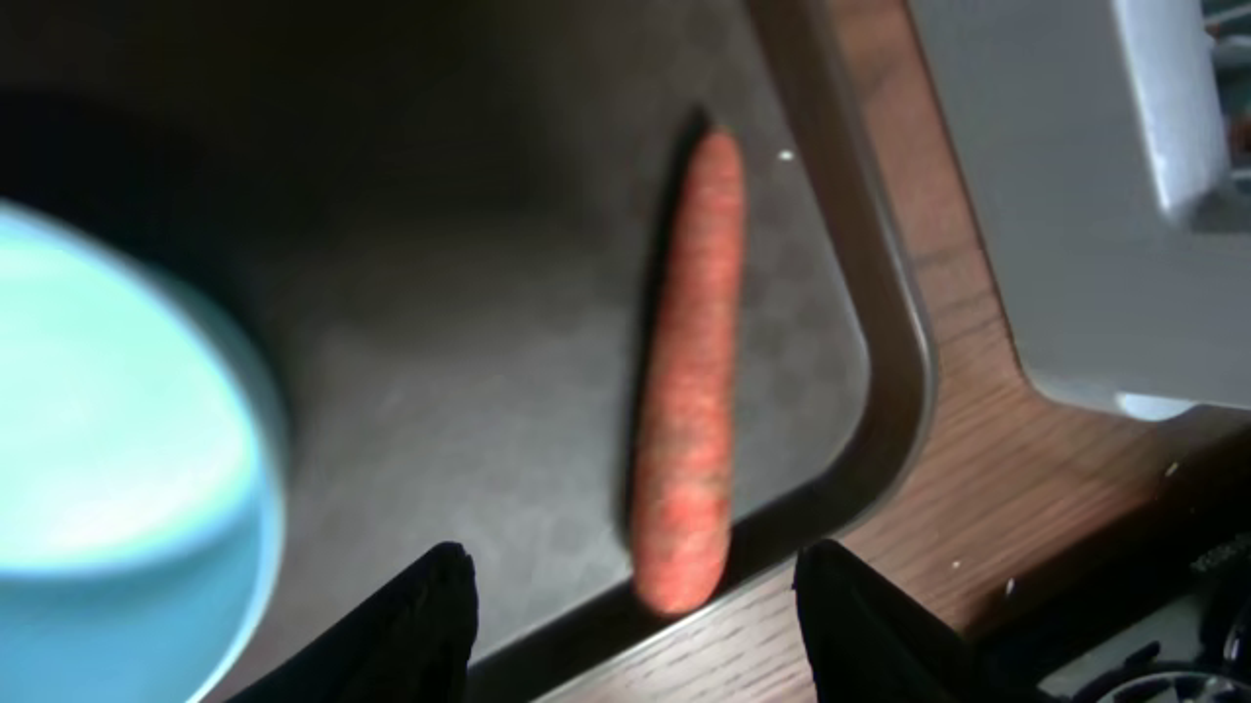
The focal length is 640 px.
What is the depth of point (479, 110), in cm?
16.1
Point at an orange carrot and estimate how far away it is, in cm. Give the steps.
Pixel: (679, 530)
Endpoints: (675, 614), (700, 142)
Size in the image = √((700 − 675)² + (614 − 142)²) = 473 px
Physical size ≈ 12.6 cm
Distance from the camera = focal length × physical size ÷ size in the image = 640 × 12.6 ÷ 473 = 17.0 cm
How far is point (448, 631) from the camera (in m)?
0.09
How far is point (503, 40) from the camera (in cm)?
15.9
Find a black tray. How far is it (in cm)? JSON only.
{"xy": [388, 165], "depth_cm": 15.9}
